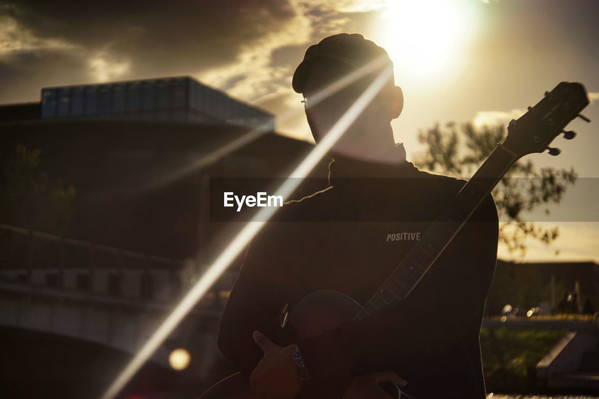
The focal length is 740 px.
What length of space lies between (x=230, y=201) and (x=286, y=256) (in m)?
1.22

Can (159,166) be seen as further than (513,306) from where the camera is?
Yes

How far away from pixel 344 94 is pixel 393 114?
0.20 meters

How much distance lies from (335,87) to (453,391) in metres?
1.18

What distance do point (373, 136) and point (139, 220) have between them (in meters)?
51.1

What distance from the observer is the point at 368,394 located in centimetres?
241

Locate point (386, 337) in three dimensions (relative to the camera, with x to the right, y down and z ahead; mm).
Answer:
(278, 441, 2371)

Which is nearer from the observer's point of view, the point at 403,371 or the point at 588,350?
the point at 403,371

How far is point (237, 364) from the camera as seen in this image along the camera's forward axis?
269 cm

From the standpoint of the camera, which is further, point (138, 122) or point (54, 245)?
point (138, 122)

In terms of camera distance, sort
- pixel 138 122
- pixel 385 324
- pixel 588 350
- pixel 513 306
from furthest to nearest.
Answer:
pixel 138 122 → pixel 513 306 → pixel 588 350 → pixel 385 324

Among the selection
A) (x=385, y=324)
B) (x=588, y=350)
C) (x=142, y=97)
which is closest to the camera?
(x=385, y=324)

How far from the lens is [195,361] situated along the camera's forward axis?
1374 inches

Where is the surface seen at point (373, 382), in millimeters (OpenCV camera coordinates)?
(242, 599, 2432)

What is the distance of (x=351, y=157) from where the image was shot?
276 centimetres

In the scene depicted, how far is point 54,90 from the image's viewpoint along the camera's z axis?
73.4 metres

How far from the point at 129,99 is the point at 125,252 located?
1719 inches

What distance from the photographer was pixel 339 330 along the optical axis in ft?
7.91

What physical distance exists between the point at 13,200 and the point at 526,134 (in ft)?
129

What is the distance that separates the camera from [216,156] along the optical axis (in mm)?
54406

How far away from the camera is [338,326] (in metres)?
2.43

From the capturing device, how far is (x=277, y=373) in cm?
245

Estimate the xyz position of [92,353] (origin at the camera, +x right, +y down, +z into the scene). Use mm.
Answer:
(-12143, 9076, 43781)
